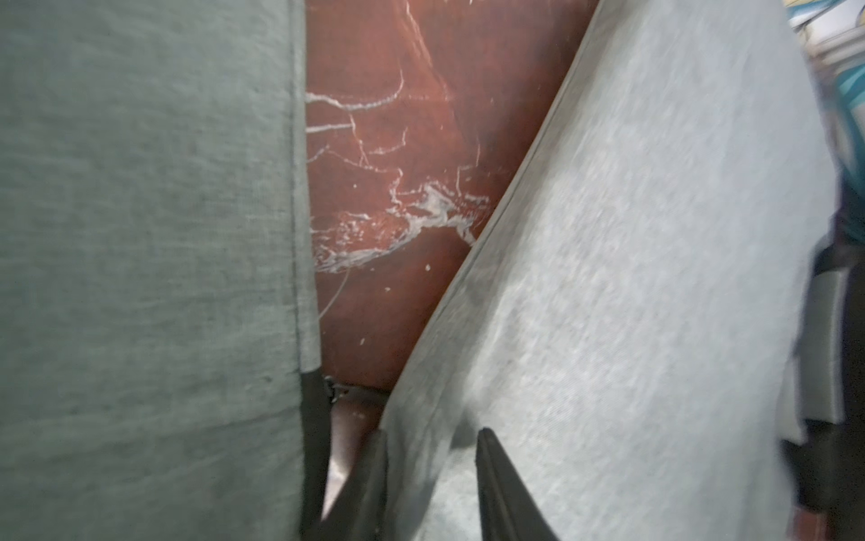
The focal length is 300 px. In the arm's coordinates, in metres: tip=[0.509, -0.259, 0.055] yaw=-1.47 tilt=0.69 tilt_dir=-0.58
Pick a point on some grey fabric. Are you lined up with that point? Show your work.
Grey fabric: at (160, 333)
Spot straight below the gripper: (431, 440)
Gap right in the image ≈ -0.068 m
Gap up in the image ≈ 0.035 m
Image right, in the arm's axes = (cos(yaw), sin(yaw)) = (cos(-1.47), sin(-1.47)) = (0.101, -0.995)
Image up, in the arm's axes = (-sin(yaw), cos(yaw)) = (0.995, 0.101)
Move = gap right · image right + gap up · image up = -0.068 · (0.101, -0.995) + 0.035 · (0.995, 0.101) = (0.028, 0.071) m
Target = tip + move = (0.509, -0.259) + (0.028, 0.071) = (0.537, -0.188) m
Distance to move = √(0.028² + 0.071²) = 0.076 m
Lined up (within 0.02 m)? 0.076 ≥ 0.02, so no
